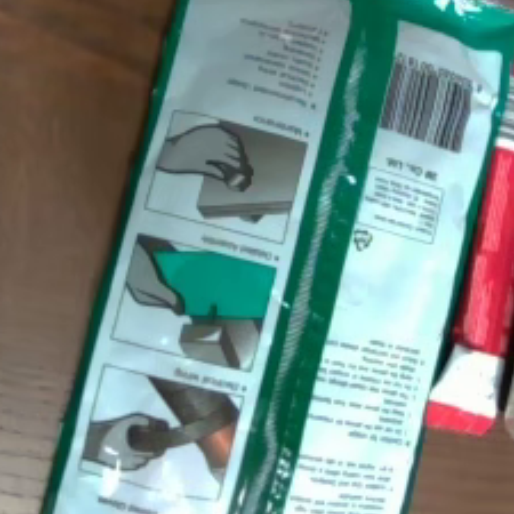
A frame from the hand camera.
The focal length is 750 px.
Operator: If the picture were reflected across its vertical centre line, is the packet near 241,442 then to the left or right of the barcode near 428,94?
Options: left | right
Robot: right
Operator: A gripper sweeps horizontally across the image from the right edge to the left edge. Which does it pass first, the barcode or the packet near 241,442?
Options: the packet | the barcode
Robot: the barcode
